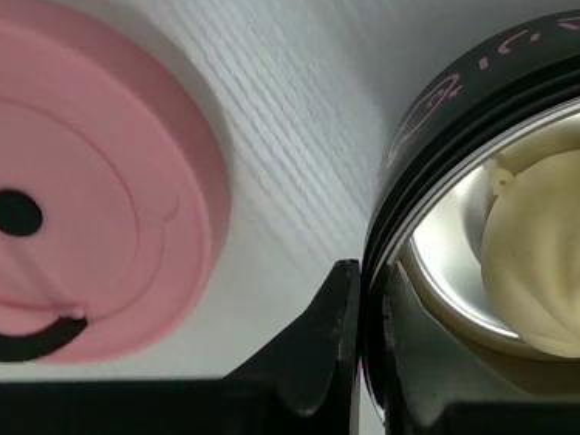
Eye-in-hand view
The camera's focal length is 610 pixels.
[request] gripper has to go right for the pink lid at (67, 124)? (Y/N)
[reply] N
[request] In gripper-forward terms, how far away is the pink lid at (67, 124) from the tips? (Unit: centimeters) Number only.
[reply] 3.9
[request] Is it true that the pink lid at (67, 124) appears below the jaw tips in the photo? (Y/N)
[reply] N
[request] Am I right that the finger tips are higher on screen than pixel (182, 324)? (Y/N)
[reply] Y
